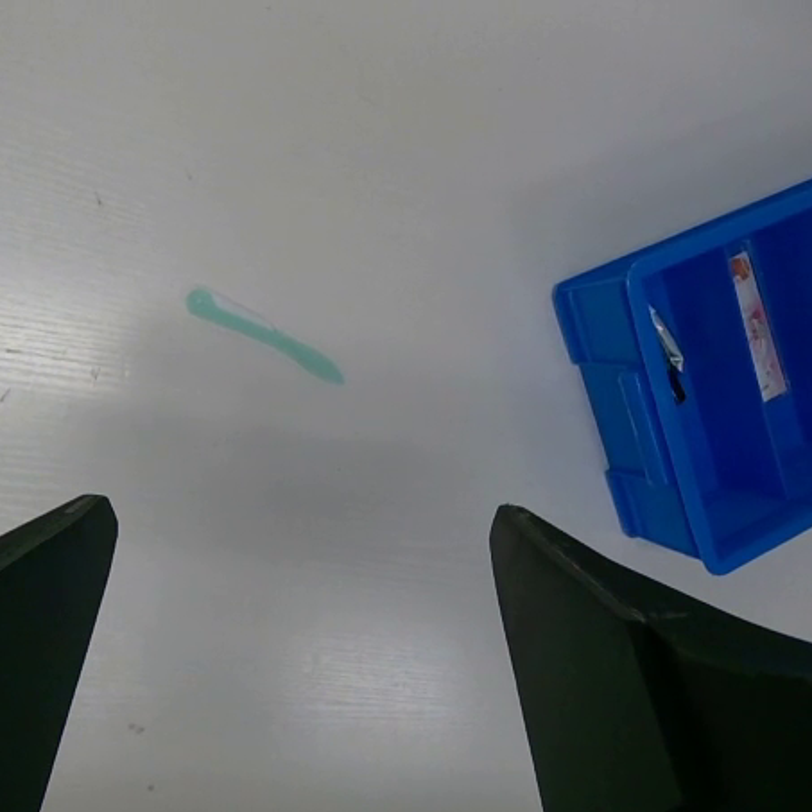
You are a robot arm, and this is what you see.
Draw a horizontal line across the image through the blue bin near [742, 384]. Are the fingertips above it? no
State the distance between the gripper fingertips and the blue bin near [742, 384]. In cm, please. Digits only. 41.9
